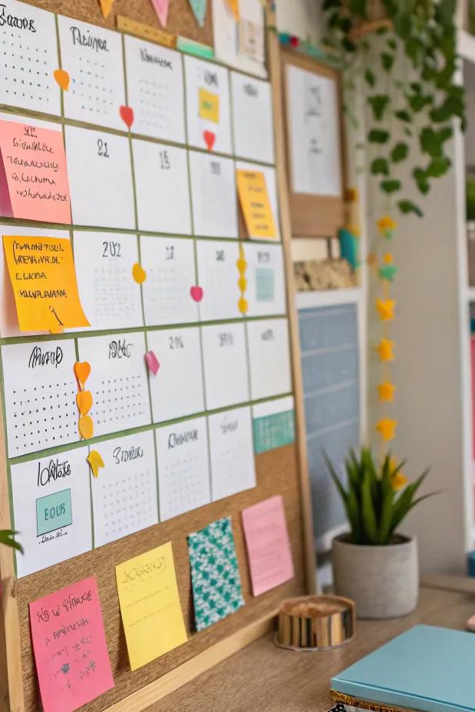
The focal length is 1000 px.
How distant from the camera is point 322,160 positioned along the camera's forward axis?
161 cm

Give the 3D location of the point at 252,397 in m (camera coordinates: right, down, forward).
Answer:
(0.02, 0.06, 1.36)

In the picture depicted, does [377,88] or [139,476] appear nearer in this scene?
[139,476]

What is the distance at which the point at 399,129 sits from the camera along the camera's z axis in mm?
1678

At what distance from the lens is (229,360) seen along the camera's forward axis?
132 centimetres

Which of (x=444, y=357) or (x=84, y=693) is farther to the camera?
(x=444, y=357)

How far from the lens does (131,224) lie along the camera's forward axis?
1.15 m

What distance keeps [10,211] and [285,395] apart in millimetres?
568

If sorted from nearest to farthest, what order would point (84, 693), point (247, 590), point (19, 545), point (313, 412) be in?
1. point (19, 545)
2. point (84, 693)
3. point (247, 590)
4. point (313, 412)

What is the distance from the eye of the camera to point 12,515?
98 cm

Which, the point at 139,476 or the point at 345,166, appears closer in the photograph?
the point at 139,476

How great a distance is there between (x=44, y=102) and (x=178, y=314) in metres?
0.31

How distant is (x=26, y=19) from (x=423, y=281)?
2.89 ft

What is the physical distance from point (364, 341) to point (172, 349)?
618 mm

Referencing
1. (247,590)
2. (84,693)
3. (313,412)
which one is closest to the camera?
(84,693)

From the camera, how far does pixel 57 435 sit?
1.04 meters

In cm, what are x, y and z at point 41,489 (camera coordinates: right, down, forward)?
(-19, 13, 101)

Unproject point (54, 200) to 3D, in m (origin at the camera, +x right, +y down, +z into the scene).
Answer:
(-0.19, -0.16, 1.03)

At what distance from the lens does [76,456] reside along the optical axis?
1062 millimetres

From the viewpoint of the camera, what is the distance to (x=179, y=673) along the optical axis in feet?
3.85

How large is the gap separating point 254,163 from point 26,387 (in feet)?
1.74

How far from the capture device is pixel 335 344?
165 cm

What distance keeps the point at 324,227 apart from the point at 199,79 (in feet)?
1.42
